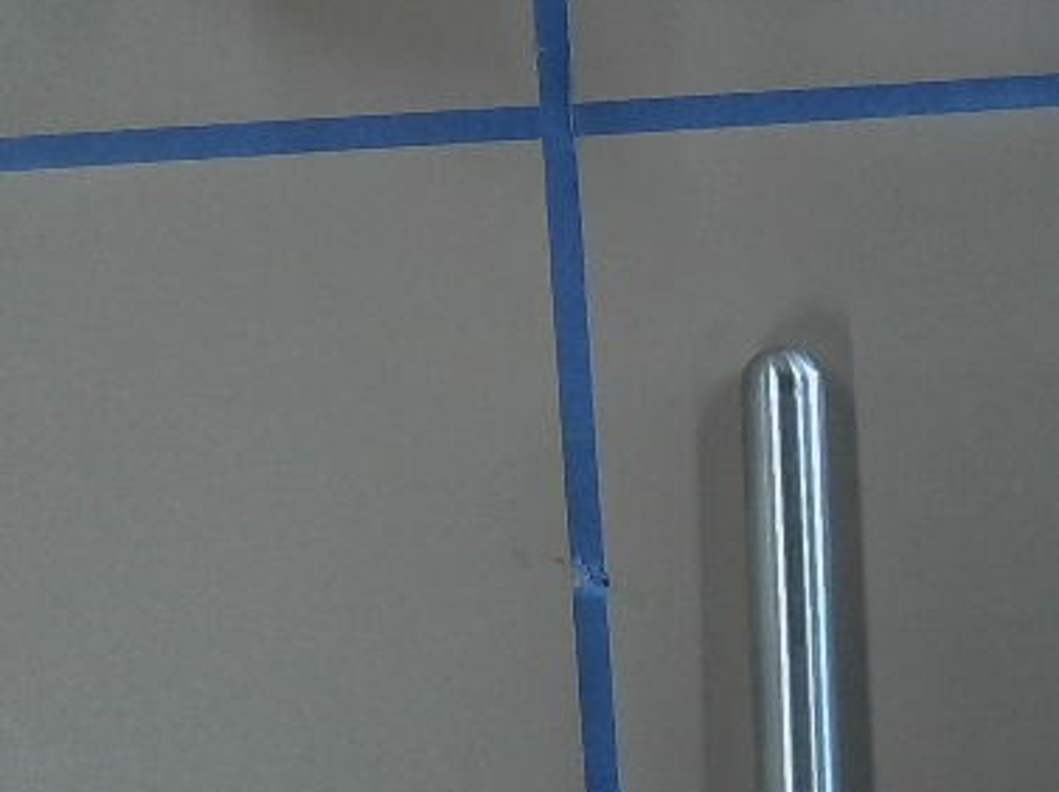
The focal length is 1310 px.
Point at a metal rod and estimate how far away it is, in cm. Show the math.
Position in the image: (782, 386)
Endpoints: (758, 660), (833, 657)
Size in the image = √((833 - 758)² + (660 - 657)²) = 75 px
Real size ≈ 2.2 cm
Distance = focal length · real size / size in the image = 1310 · 2.2 / 75 = 38.4 cm
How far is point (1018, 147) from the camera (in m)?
0.390
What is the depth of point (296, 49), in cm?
38.1
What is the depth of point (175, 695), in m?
0.382
